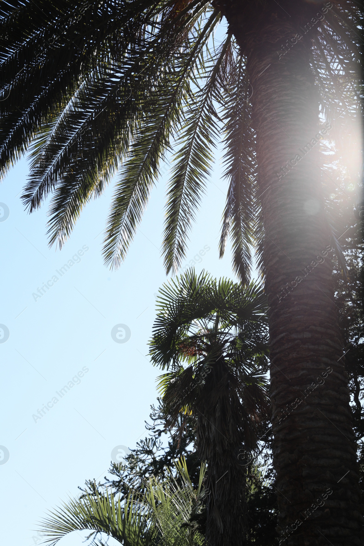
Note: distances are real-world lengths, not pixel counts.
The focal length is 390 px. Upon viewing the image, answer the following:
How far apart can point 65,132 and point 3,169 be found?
3.71 ft

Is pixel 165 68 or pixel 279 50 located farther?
pixel 165 68

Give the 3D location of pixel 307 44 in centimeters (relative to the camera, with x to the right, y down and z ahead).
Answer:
(144, -262, 453)

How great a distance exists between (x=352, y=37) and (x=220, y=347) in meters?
5.51

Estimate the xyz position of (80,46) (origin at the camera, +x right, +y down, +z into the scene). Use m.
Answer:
(-1.29, -2.89, 5.02)

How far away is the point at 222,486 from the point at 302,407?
477 centimetres

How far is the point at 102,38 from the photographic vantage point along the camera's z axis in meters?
5.18

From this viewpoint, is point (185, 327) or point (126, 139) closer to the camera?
point (126, 139)

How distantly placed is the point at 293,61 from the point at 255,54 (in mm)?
455

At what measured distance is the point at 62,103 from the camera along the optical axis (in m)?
6.21

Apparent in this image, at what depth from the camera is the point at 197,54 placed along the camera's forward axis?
6.68 meters

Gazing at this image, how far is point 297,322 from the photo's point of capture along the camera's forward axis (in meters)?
2.93

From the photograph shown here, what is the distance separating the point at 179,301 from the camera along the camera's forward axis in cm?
797

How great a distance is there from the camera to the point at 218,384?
23.5 ft

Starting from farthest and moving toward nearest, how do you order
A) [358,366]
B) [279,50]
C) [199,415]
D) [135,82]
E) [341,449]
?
[358,366]
[199,415]
[135,82]
[279,50]
[341,449]

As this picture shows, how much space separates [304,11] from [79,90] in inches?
136

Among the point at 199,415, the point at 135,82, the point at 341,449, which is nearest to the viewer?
the point at 341,449

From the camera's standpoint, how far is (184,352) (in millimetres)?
8250

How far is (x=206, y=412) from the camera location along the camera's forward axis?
704 cm

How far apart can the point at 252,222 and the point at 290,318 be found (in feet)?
17.2

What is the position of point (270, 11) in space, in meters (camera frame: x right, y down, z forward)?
(0.98, -2.90, 4.36)

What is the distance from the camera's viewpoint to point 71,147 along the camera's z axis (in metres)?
6.18
